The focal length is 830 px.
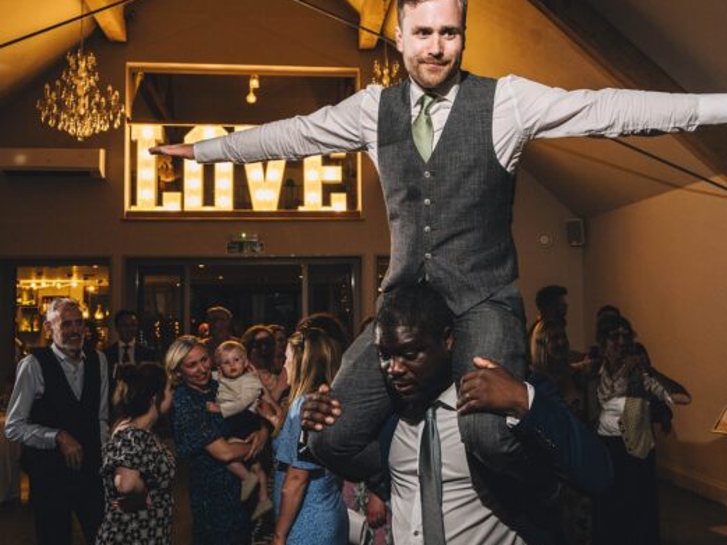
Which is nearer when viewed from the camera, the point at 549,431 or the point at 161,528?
the point at 549,431

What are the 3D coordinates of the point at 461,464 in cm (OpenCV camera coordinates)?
(18, 35, 155)

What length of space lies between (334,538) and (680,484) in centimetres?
586

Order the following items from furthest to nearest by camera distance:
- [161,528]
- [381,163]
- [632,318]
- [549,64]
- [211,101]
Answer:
[211,101] → [632,318] → [549,64] → [161,528] → [381,163]

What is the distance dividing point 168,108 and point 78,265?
2332 millimetres

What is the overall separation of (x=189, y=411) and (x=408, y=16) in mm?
2150

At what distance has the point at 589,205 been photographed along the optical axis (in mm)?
10227

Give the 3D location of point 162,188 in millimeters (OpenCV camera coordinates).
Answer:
(-2498, -1040, 10236)

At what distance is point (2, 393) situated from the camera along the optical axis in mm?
9868

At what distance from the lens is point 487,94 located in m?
1.68

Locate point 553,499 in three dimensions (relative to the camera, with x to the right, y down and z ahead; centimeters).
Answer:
(35, 42, 156)

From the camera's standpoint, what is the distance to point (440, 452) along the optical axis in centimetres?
153

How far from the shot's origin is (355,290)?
34.8 feet

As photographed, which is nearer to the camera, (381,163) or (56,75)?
(381,163)

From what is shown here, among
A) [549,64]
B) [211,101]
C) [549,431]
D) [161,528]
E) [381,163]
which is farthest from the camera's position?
[211,101]

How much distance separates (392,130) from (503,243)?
32cm

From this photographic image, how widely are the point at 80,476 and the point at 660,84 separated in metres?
5.10

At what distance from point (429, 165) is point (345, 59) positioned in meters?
9.23

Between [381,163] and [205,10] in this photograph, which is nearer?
[381,163]

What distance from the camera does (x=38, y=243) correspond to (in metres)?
9.94

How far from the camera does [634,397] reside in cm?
435

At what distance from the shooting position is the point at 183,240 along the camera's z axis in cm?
1017

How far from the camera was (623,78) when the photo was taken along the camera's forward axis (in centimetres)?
651
